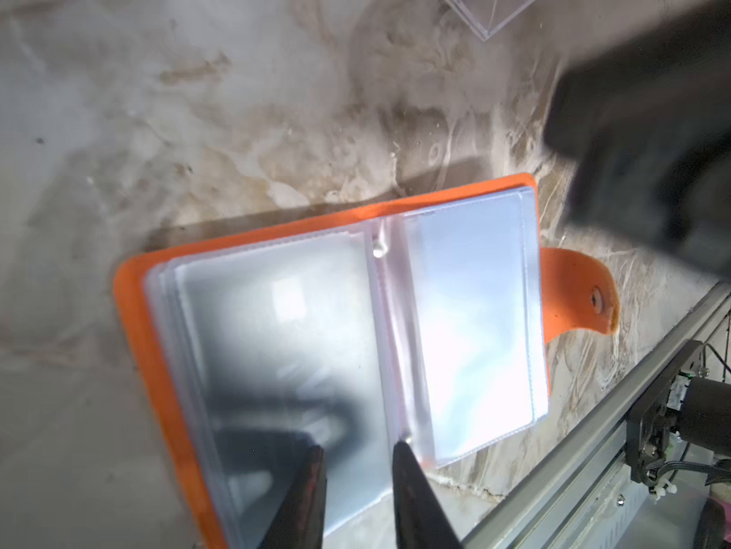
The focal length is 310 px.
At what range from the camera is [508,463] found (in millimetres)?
175

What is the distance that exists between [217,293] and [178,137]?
3.9 cm

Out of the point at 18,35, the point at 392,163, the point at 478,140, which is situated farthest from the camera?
the point at 478,140

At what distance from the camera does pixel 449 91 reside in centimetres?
13.0

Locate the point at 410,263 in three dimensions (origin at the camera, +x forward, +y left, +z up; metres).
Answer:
(0.109, -0.016, 0.003)

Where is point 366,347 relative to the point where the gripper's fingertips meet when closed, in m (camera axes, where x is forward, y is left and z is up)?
(0.007, -0.003, 0.033)

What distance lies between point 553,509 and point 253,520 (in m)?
0.23

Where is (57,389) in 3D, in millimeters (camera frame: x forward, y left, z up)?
(67, 70, -24)

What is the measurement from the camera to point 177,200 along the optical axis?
0.259 ft

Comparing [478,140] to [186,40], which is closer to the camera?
[186,40]

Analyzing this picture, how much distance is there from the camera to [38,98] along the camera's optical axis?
0.06 m

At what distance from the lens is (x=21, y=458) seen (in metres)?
0.06

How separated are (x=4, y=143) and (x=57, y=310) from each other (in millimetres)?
33

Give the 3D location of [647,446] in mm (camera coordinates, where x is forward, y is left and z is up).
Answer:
(280, -257, -146)

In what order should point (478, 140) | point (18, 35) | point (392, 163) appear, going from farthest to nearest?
1. point (478, 140)
2. point (392, 163)
3. point (18, 35)

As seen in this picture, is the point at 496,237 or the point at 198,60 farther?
the point at 496,237

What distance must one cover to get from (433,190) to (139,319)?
0.352 ft

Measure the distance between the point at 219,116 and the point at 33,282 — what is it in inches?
2.18

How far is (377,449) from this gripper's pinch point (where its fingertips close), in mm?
14

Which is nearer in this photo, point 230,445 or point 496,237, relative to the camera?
point 230,445

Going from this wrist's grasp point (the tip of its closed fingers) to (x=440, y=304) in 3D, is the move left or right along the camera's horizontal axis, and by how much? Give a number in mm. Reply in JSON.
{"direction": "right", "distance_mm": 31}

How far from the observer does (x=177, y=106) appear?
78mm

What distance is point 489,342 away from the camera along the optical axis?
0.13 meters

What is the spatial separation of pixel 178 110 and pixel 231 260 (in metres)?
0.04

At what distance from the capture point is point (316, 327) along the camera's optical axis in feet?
0.29

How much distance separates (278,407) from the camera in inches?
3.35

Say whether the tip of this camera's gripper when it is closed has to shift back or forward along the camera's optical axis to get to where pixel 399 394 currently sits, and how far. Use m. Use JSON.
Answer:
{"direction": "forward", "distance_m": 0.020}
